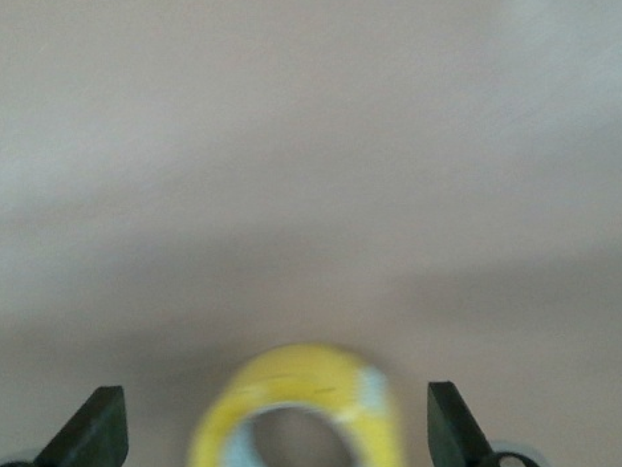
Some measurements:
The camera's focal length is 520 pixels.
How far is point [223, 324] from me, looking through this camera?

Approximately 0.317 meters

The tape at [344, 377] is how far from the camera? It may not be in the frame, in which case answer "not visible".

Approximately 0.274 meters

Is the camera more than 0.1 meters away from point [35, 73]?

Yes

